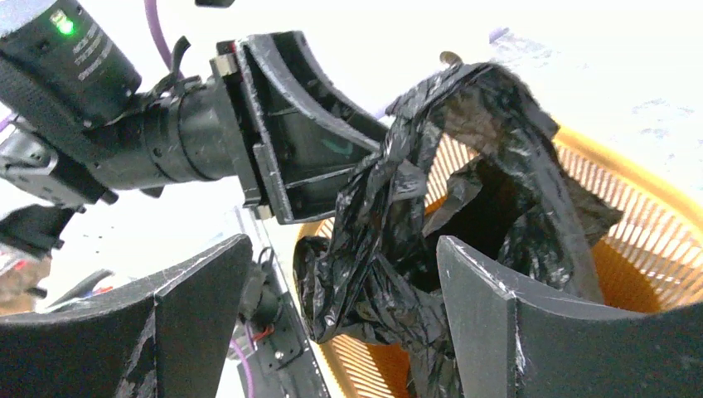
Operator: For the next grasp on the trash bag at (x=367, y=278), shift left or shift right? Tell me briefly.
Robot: That's right.
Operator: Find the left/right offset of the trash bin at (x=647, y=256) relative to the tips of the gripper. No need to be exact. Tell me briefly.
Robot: Close to 220 millimeters right.
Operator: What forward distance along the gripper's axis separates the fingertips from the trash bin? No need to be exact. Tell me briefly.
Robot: 55 millimeters ahead.
